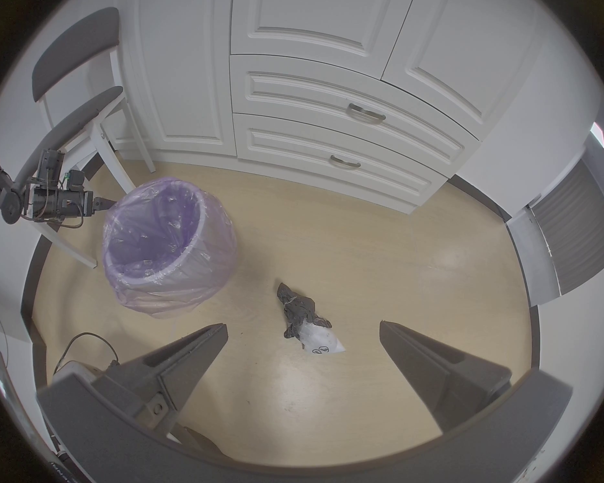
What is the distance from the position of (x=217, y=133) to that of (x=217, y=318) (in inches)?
24.01

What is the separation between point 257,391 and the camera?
330 millimetres

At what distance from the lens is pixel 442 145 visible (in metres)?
0.394

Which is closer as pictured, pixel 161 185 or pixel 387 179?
pixel 161 185

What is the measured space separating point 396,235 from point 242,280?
2.007ft

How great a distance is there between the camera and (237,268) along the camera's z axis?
47.6 cm

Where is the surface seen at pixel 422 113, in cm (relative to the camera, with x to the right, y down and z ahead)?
(34.0, -36.1, 33.7)

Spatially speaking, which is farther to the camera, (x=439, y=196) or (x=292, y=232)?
(x=439, y=196)

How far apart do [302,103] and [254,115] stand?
157 mm

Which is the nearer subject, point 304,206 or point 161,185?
point 161,185

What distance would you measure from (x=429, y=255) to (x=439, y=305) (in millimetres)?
224

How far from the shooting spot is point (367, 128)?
1.386 ft

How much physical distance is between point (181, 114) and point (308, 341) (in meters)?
0.827

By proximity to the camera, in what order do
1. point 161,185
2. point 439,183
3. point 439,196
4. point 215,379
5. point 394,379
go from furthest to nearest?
point 439,196, point 439,183, point 394,379, point 215,379, point 161,185

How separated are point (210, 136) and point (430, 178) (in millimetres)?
838

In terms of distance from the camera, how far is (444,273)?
607 millimetres

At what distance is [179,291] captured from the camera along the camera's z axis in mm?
237

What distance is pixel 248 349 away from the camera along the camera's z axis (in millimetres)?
378

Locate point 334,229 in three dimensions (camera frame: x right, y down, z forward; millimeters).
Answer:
(119, -42, 602)

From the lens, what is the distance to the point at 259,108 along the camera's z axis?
1.366ft

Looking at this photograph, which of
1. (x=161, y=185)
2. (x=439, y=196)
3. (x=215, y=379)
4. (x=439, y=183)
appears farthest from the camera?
(x=439, y=196)

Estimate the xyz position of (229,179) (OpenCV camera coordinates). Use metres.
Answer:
(-0.299, -0.255, 0.636)

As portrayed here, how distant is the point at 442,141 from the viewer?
38.4 cm
